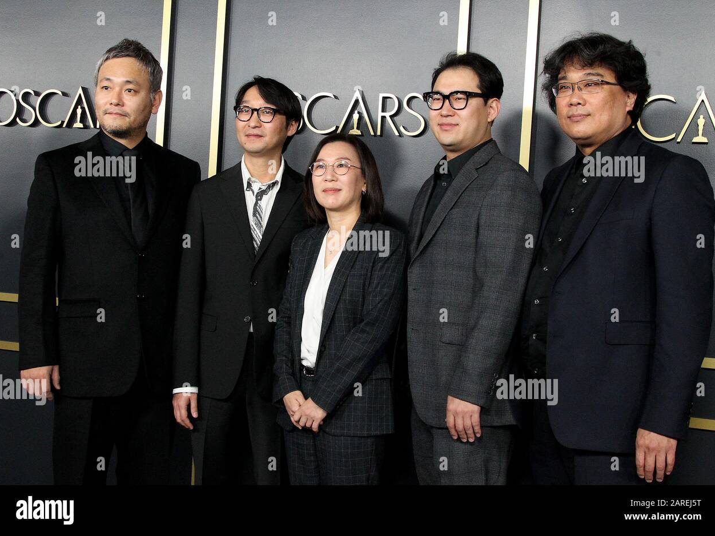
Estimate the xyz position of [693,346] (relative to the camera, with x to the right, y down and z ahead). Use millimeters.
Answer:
(1129, 263, 2152)

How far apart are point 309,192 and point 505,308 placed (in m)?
1.00

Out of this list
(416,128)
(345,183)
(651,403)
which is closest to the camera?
(651,403)

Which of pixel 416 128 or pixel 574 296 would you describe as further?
pixel 416 128

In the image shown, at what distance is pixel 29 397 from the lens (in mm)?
3836

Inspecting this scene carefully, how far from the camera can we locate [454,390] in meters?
2.39

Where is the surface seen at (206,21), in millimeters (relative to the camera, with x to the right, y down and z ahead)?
(-876, -1430, 3712)

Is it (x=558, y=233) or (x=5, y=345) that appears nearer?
(x=558, y=233)

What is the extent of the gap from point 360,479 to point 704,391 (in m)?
1.78

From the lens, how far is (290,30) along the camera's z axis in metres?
3.63

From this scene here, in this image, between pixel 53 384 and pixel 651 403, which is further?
pixel 53 384

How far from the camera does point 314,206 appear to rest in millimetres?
2811

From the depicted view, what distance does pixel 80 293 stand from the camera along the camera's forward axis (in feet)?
9.25

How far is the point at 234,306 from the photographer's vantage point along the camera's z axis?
2.81 meters

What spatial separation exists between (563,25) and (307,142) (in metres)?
1.48

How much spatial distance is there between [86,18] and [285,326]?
2.49 meters

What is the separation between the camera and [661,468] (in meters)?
2.18

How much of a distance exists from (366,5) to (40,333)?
93.0 inches

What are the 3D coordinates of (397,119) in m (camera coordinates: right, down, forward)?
(0.22, -0.81, 3.50)

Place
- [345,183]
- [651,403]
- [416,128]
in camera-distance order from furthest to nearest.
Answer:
1. [416,128]
2. [345,183]
3. [651,403]

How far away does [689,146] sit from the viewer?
124 inches

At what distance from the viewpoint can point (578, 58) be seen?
2516 millimetres

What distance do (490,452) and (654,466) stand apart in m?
0.57
